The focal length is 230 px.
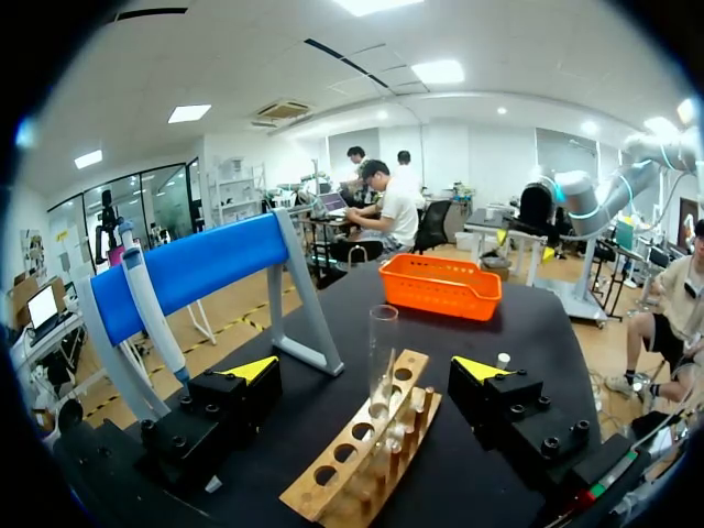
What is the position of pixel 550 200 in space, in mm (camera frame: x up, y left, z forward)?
(147, -372, 333)

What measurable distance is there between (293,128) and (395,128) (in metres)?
2.374

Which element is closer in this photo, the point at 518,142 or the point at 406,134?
the point at 518,142

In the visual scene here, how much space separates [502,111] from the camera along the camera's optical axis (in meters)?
2.893

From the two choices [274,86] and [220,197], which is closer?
[274,86]

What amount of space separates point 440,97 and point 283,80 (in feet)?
7.773

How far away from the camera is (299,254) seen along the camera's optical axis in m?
0.324

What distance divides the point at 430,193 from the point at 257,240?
5199 mm

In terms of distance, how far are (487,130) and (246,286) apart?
5335 mm

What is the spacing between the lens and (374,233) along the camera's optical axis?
2.071 m

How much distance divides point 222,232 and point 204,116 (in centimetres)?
404.5

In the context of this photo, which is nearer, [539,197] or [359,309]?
[539,197]

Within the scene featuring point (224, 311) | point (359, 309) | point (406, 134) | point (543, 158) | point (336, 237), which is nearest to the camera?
point (359, 309)

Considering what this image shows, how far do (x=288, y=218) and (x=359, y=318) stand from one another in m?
0.297

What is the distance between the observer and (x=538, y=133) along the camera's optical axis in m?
3.235

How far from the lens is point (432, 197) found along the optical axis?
13.578 feet

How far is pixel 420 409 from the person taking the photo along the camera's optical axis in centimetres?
22.7

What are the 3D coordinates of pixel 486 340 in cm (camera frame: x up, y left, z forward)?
(-13.3, -25.2, 41.4)

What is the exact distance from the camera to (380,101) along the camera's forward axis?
3.167 metres

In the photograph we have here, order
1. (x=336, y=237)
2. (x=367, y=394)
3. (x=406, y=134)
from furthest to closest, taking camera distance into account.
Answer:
(x=406, y=134) > (x=336, y=237) > (x=367, y=394)

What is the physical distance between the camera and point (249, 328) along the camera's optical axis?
179.6cm

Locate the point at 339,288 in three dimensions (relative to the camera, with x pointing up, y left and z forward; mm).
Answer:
(-41, 67, 675)

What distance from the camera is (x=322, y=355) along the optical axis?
39.7 centimetres
